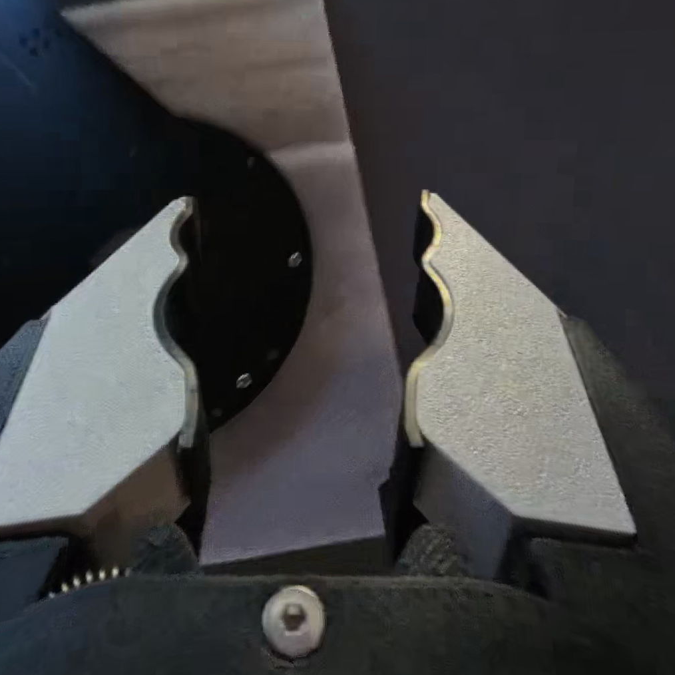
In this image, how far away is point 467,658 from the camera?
5.4 centimetres

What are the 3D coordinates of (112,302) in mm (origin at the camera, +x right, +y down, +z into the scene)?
(-41, -7, 94)

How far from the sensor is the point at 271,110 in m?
0.25

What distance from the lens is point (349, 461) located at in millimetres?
230

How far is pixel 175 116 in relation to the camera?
0.24 meters

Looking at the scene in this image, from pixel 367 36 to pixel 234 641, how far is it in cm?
28.2

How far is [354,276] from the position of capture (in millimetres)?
241

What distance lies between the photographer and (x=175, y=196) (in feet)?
0.78

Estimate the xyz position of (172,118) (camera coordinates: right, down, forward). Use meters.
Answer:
(-0.083, -0.110, 0.245)

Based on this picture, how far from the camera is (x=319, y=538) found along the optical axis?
0.23 m

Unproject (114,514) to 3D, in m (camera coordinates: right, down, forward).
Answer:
(-0.027, 0.020, 0.068)

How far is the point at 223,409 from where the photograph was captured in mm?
223

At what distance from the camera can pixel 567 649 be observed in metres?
0.06
